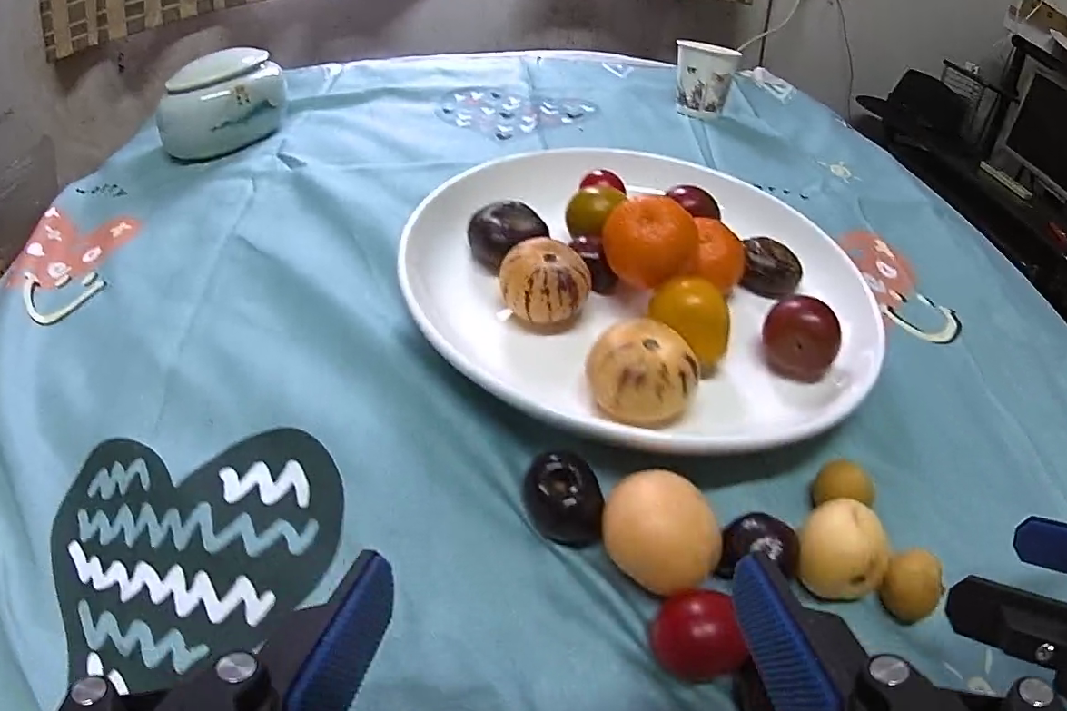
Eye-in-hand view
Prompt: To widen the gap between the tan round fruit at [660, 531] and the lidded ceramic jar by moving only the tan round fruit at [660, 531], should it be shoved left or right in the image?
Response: Right.

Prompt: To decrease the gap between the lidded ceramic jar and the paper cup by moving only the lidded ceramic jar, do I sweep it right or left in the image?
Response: Right.

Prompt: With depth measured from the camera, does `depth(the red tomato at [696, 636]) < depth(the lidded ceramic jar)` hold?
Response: Yes.

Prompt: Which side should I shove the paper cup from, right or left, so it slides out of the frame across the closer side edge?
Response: Left.

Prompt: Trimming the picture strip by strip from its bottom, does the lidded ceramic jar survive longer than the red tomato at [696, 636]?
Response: Yes.

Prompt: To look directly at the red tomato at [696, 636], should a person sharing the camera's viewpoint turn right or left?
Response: Right.

